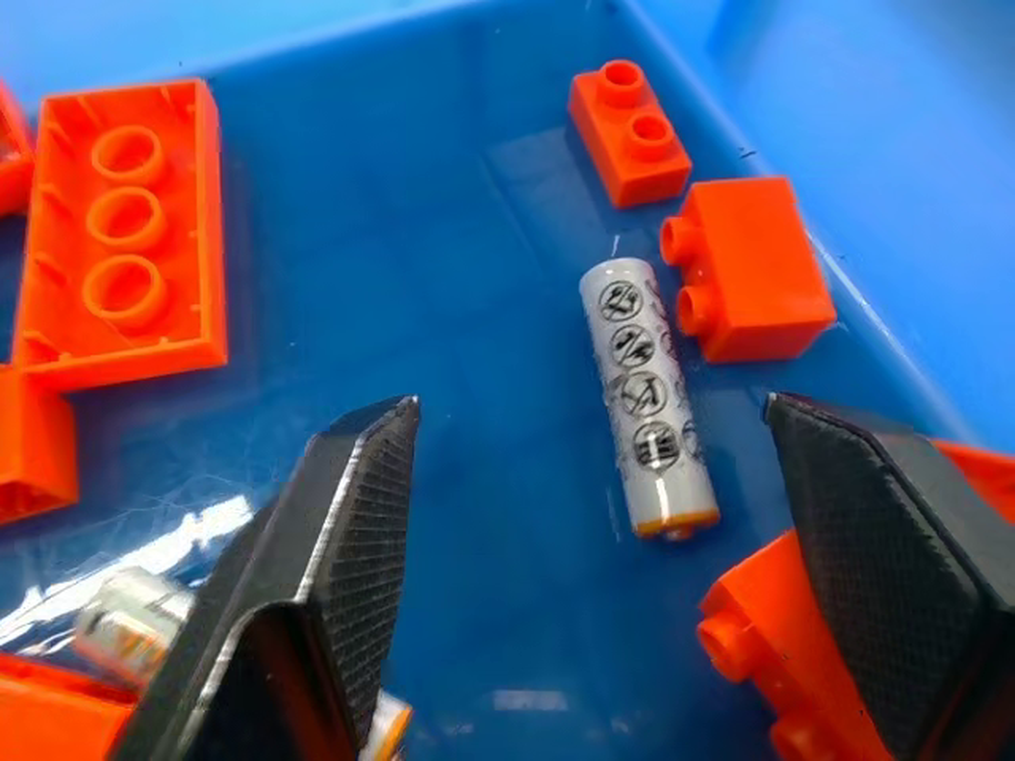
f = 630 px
[INFO] the battery near (660,458) breadth: 1.4cm
[INFO] longest side of the battery near (660,458): 5.1cm
